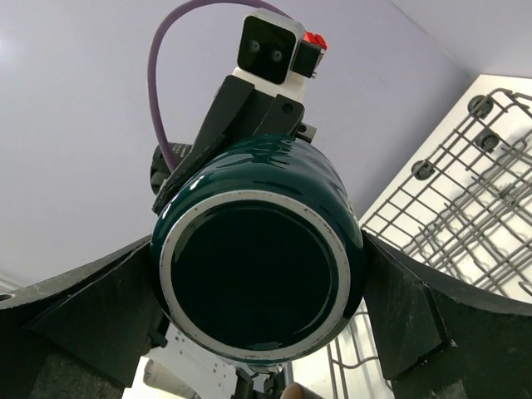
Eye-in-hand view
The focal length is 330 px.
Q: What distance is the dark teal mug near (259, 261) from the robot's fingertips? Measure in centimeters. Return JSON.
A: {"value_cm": 3.3}
